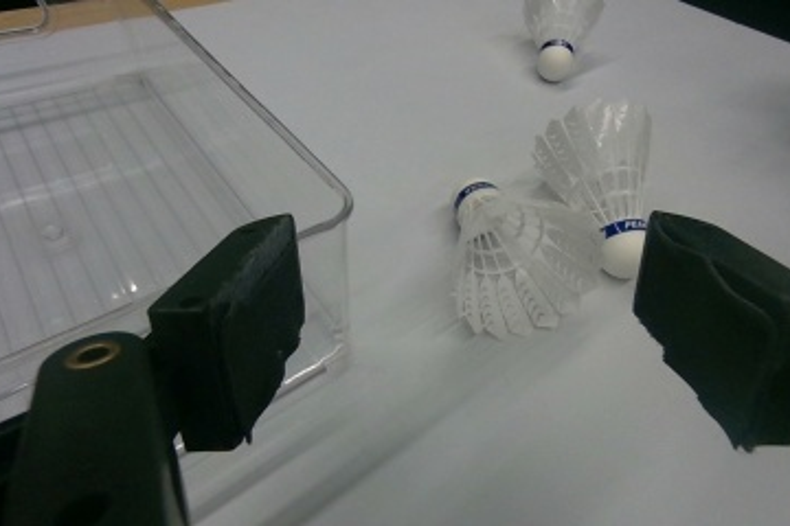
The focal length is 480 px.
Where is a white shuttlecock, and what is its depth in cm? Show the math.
Location: (593, 147)
Edge pixels: (550, 185), (642, 190)
Apparent size = √((642 − 550)² + (190 − 185)²) = 92 px
Physical size ≈ 4.5 cm
Depth = focal length × physical size / apparent size = 480 × 4.5 / 92 = 23.5 cm
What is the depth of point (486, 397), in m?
0.183
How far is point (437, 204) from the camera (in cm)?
25.5
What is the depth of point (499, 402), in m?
0.183
